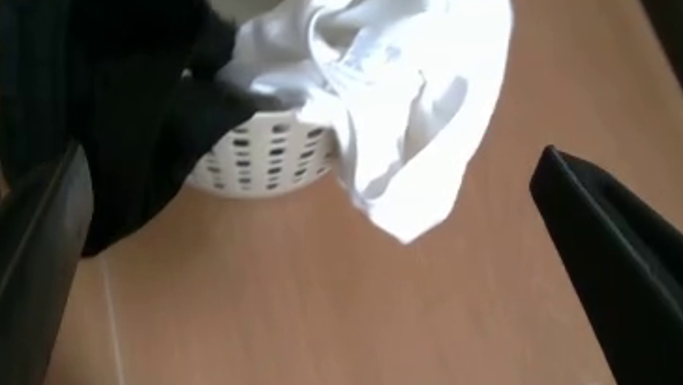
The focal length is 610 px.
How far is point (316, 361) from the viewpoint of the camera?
28.71 inches

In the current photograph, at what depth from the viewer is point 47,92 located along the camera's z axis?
0.425 metres

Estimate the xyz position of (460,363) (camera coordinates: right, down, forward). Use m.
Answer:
(0.141, 0.205, 0.751)

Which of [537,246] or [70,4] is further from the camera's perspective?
[537,246]

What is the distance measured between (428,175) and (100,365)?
0.460 metres

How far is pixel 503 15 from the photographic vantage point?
491 millimetres

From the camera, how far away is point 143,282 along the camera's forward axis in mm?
732

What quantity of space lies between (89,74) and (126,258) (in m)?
0.359

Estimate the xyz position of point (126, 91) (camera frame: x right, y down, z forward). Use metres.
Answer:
(-0.153, -0.073, 0.425)

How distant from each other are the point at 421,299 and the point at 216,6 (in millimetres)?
473

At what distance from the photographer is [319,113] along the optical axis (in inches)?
17.94

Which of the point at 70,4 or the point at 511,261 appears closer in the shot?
the point at 70,4

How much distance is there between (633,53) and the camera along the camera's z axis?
927 millimetres

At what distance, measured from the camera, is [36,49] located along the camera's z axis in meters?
0.418

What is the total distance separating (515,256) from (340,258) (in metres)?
0.222

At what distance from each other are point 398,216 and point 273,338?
302 mm

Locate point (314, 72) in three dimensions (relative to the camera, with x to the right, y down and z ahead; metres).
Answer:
(-0.021, -0.090, 0.460)

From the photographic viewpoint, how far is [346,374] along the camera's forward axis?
2.391ft

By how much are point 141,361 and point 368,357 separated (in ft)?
0.887

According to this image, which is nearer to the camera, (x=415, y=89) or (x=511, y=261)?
(x=415, y=89)

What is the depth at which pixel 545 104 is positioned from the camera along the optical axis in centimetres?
88.0
